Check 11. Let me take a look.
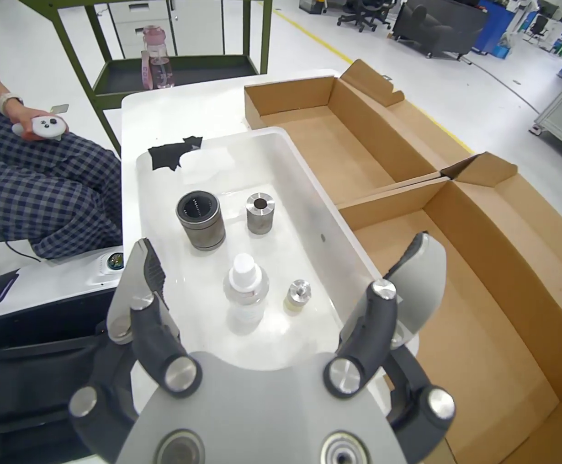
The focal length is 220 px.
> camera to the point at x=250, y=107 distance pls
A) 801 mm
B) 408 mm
B)
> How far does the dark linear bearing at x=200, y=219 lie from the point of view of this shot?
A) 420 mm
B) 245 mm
B)
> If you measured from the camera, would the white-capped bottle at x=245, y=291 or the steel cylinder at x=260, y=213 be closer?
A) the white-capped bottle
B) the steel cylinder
A)
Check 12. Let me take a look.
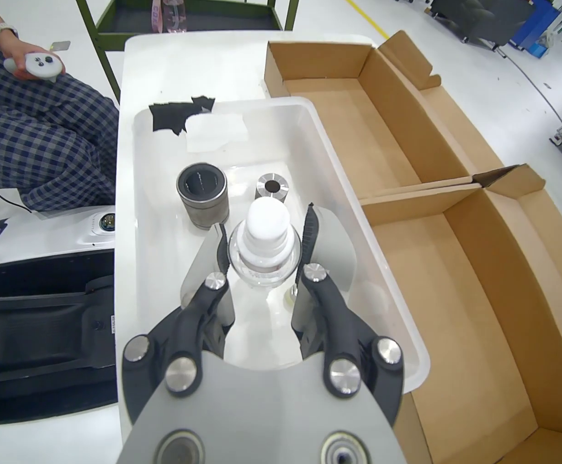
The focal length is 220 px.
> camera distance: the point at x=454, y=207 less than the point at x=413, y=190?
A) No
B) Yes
A)
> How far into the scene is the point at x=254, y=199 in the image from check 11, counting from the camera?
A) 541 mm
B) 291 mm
B)
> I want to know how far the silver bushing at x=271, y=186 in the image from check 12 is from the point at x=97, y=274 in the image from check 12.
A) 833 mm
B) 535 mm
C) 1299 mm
B)
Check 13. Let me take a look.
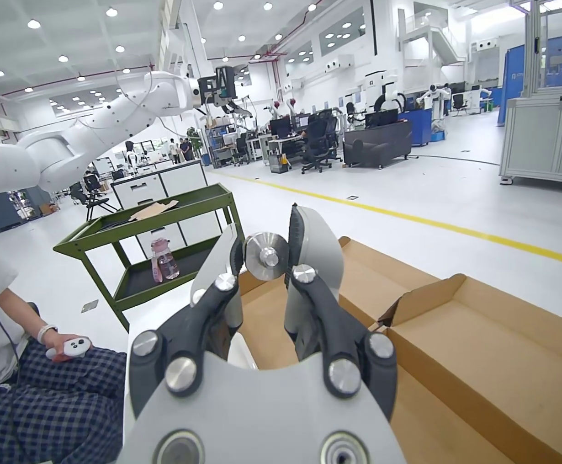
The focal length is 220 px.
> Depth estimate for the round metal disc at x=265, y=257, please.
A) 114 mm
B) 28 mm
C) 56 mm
A)
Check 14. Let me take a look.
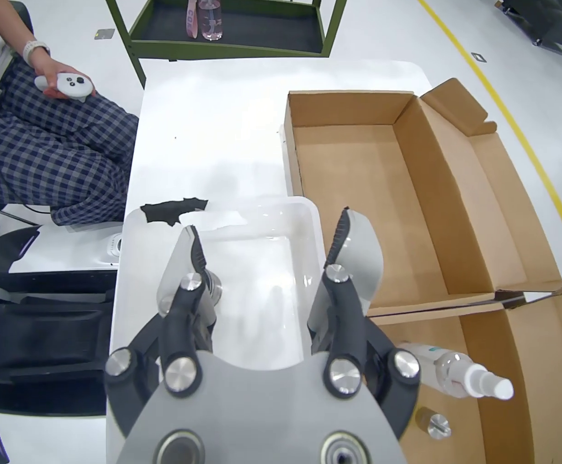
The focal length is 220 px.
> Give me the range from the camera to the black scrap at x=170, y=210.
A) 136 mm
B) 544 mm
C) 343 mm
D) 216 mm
D)
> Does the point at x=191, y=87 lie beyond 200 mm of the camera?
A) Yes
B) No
A)
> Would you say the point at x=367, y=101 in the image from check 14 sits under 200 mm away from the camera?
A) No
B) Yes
A)
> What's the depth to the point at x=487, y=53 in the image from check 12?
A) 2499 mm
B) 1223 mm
A)
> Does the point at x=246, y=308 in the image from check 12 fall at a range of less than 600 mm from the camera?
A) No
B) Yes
B)
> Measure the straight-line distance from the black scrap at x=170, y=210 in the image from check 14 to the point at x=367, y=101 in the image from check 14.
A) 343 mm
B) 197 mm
A)
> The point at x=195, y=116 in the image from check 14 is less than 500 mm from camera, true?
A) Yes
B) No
A)
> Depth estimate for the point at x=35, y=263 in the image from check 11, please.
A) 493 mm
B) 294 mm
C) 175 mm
A)
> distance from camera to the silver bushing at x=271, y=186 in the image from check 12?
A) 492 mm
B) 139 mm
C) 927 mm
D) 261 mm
D)
